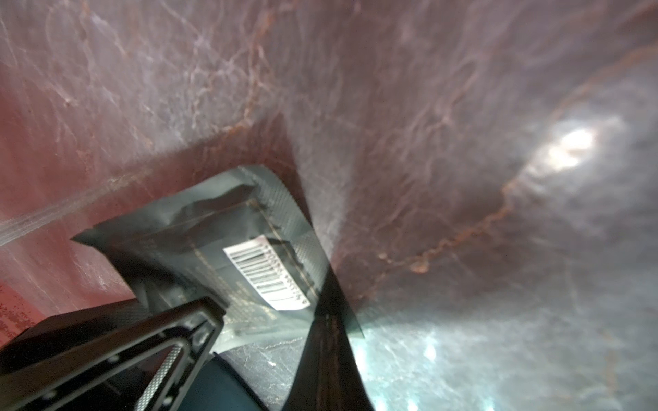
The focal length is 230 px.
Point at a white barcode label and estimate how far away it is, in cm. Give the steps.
Pixel: (254, 259)
Edge pixels: (243, 242), (289, 310)
Size in pixels = √((289 - 243)² + (310 - 242)²) = 82 px
Actual size ≈ 3.5 cm
Distance = focal length × actual size / size in pixels = 230 × 3.5 / 82 = 9.8 cm
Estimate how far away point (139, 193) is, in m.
0.105
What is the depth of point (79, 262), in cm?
20.1
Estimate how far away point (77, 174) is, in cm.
12.0
